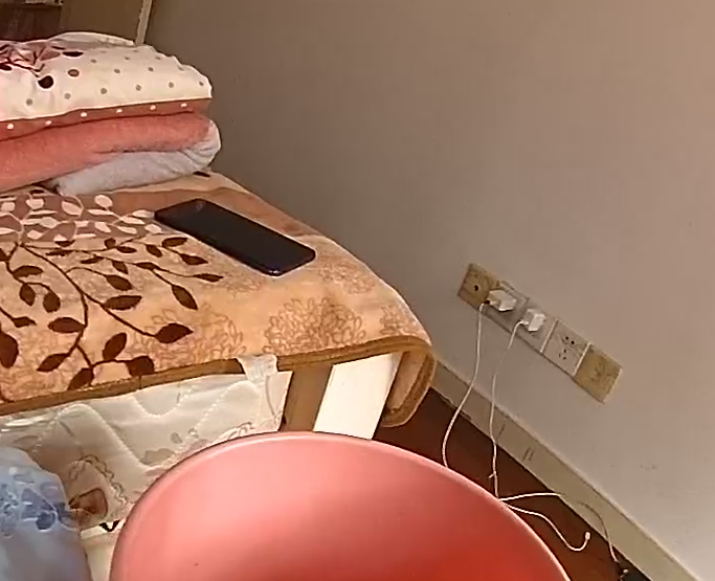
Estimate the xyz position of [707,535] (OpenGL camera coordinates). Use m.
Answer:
(0.715, -0.429, -1.082)

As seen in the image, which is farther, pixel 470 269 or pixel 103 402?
pixel 470 269

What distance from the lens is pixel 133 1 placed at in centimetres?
238.3

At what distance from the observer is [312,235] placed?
0.689 m

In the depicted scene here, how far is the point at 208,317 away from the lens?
0.495 m

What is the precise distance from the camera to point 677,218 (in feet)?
3.756

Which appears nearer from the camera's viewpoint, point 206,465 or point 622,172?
point 206,465

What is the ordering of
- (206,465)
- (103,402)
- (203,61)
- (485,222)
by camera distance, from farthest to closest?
(203,61), (485,222), (103,402), (206,465)

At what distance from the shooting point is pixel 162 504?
26.9cm

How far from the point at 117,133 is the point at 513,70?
1006 millimetres

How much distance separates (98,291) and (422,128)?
1.225 meters

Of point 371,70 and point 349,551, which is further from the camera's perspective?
point 371,70

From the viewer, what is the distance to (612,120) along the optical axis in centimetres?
122.5

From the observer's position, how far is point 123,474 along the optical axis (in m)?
0.487

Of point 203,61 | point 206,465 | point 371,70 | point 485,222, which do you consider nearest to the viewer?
point 206,465

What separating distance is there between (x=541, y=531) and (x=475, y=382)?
0.409m

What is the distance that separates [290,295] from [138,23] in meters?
2.260

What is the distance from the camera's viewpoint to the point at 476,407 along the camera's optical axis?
1.443 m

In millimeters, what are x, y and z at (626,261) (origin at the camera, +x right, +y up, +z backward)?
(539, 82, -1221)

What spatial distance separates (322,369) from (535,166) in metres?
0.936

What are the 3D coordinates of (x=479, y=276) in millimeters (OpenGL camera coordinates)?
(280, 38, -1469)

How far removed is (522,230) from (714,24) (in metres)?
0.635

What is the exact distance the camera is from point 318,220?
1843 mm
